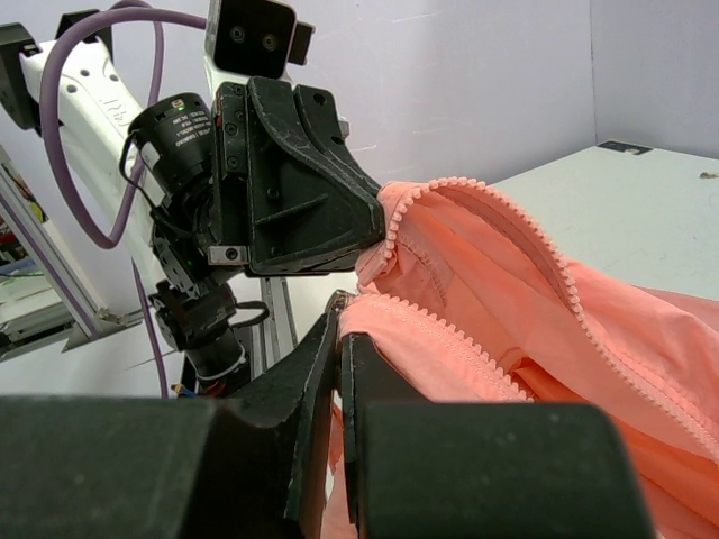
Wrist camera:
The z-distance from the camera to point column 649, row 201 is 63.3 cm.
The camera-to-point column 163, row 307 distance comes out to 47.9 cm.
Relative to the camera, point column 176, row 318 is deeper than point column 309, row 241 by 27.5 cm.
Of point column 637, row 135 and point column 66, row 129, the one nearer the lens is point column 66, row 129.
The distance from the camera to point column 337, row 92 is 75.6 cm.
